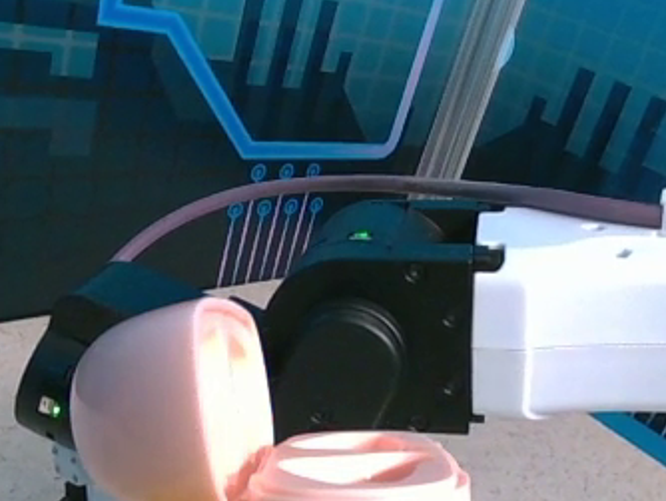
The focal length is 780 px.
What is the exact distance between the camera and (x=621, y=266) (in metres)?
0.22

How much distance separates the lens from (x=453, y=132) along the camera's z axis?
911mm

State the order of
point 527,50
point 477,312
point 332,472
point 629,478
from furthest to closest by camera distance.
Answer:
point 527,50
point 629,478
point 477,312
point 332,472

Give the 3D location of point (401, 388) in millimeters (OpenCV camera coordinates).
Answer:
(20, 41, 228)

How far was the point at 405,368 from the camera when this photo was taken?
22.7 cm

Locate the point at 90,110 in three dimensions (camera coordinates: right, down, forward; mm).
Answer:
(-188, -108, 616)

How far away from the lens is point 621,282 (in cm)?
21.9

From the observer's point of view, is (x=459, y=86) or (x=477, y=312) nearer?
(x=477, y=312)

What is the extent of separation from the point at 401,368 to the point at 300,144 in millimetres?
586

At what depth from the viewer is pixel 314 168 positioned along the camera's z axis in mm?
817

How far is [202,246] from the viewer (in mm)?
758

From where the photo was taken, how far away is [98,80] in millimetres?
609

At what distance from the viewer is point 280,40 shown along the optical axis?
712 mm

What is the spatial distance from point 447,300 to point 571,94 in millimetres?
669

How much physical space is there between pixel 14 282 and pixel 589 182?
22.48 inches

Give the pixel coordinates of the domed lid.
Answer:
(180, 410)

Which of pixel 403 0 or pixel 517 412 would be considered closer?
pixel 517 412

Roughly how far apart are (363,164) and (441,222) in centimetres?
60.9
